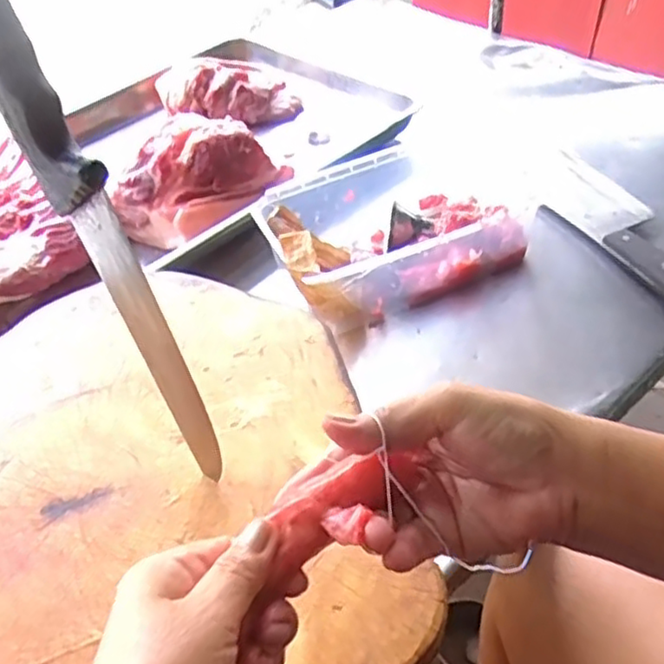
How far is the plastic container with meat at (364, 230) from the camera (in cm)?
67.1
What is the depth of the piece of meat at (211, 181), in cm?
75.1
